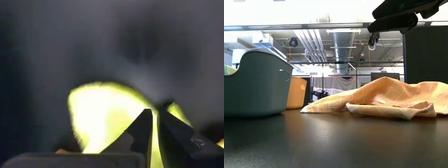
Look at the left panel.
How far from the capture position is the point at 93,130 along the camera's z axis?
14.4 centimetres

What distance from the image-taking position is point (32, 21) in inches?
5.18

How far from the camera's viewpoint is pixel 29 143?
170 millimetres

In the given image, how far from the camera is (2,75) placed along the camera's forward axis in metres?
0.148

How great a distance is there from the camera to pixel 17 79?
14.8 centimetres

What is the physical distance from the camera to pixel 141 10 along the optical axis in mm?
123

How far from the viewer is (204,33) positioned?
0.407ft

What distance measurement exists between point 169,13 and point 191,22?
1.8 centimetres

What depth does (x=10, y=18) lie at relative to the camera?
5.20 inches

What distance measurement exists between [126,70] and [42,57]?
0.063 metres

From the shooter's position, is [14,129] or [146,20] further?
[14,129]

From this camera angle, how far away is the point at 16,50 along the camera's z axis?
0.459ft

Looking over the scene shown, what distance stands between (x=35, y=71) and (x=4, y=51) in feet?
0.080

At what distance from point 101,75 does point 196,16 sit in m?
0.082

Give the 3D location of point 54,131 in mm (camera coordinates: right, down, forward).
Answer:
(-49, 41, 163)

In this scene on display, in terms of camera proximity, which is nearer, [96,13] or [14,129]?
[96,13]

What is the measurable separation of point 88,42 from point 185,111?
98 millimetres

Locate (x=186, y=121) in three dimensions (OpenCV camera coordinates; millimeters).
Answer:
(66, 33, 151)

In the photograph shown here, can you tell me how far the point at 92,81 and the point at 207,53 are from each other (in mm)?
93

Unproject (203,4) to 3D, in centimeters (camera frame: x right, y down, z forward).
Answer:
(6.4, -5.6, 11.7)
